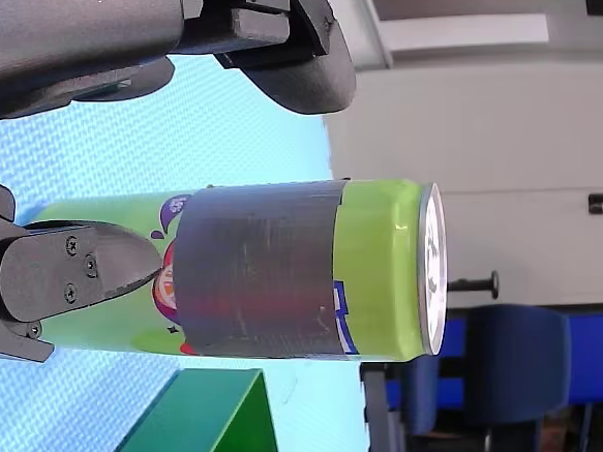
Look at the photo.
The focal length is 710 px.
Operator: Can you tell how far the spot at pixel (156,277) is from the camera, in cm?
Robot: 20.8
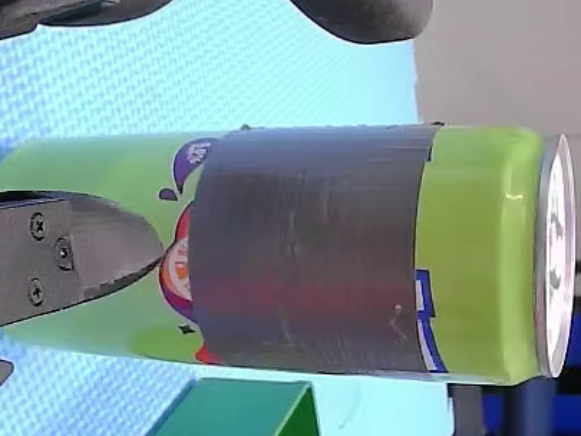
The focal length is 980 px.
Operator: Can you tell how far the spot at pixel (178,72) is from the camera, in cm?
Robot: 34.1
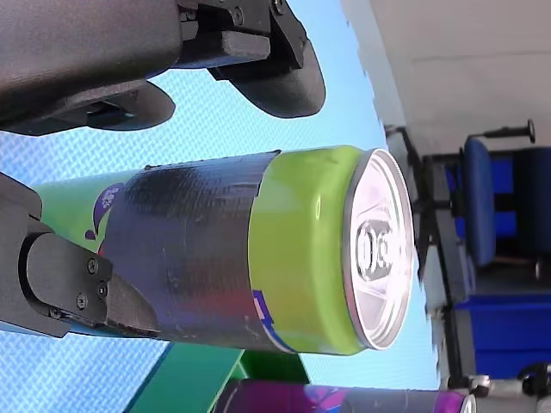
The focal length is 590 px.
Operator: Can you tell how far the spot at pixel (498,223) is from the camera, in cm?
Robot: 281.1
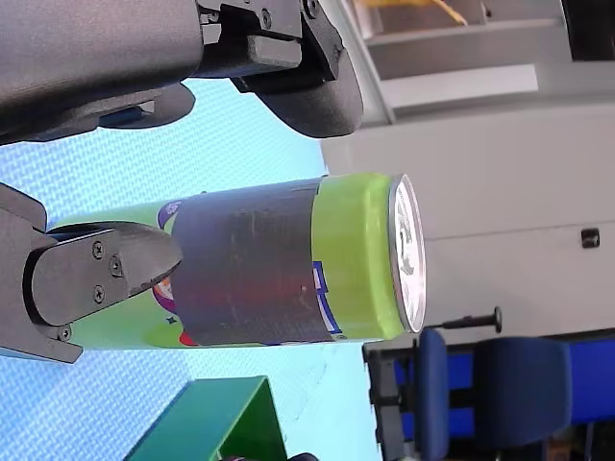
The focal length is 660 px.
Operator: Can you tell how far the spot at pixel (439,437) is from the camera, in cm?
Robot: 206.2
